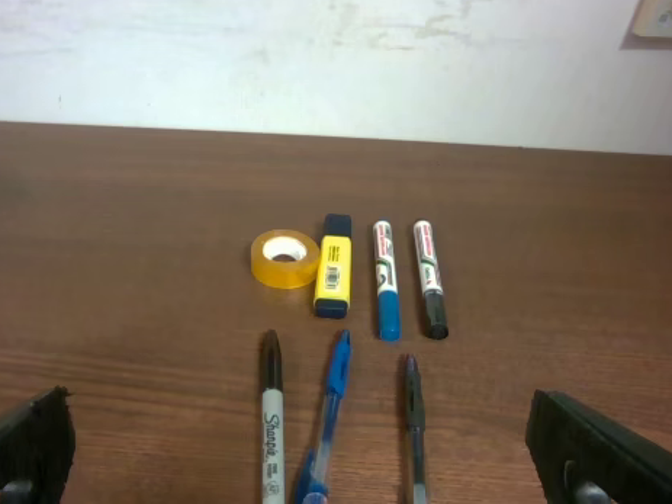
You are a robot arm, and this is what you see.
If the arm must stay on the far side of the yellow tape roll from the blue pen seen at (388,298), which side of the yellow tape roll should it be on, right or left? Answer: left
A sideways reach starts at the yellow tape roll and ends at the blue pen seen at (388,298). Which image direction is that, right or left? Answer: right
